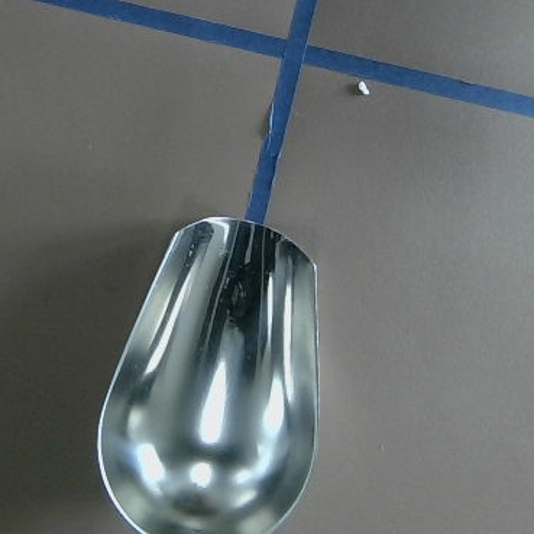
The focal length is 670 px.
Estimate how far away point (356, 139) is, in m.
0.343
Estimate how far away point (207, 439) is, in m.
0.317
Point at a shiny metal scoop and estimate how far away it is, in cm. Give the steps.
Position in the image: (209, 414)
Opposite edges: (113, 381), (317, 381)
Apparent size = 317 − 113 = 204 px
True size ≈ 9.7 cm
Depth = focal length × true size ÷ apparent size = 670 × 9.7 ÷ 204 = 31.9 cm
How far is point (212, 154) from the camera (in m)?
0.341
